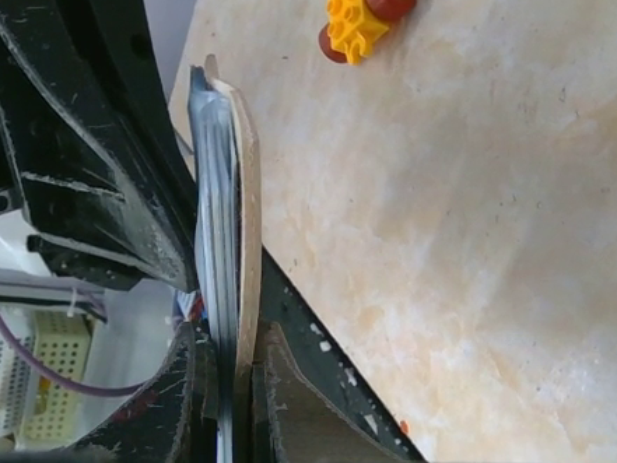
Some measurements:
| distant one of point x=32, y=308, point x=568, y=348 | point x=32, y=308 |
| measured depth of point x=395, y=431 | 323 millimeters |
| dist point x=58, y=95 to point x=11, y=18 | 26 millimeters |
| Euclidean point x=395, y=431–point x=32, y=308 | 666 millimeters |
| point x=565, y=301-to-point x=272, y=11 depth gap | 261 millimeters |
| est. distance point x=272, y=11 to point x=565, y=301 | 361 millimeters |
| depth reading for point x=58, y=95 | 177 millimeters |
| distance camera to point x=11, y=18 | 173 millimeters |
